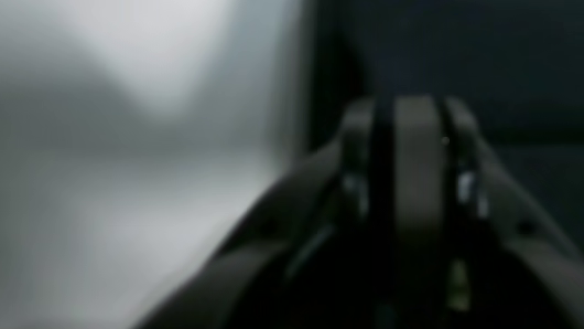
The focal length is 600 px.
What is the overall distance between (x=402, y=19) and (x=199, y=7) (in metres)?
0.079

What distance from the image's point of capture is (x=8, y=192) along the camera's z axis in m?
0.257

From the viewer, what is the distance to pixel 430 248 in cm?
9.6

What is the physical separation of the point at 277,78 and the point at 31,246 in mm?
116

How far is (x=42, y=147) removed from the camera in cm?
25.3

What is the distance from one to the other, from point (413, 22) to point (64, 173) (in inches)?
5.78

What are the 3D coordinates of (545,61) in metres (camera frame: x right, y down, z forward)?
(0.090, -0.037, 0.199)

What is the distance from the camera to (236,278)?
78 millimetres

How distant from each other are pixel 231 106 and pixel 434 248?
0.501 feet

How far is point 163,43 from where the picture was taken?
0.242 meters

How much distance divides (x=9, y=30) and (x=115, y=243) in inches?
3.65

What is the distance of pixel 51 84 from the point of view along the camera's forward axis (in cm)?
25.2

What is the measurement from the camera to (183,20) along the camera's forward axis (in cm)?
24.0

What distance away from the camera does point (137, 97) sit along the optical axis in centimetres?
24.4

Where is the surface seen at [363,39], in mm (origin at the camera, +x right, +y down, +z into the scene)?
(27, -46, 218)

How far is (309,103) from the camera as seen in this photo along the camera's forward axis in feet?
0.755

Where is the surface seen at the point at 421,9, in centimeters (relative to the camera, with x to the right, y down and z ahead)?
(4.8, -5.7, 21.5)
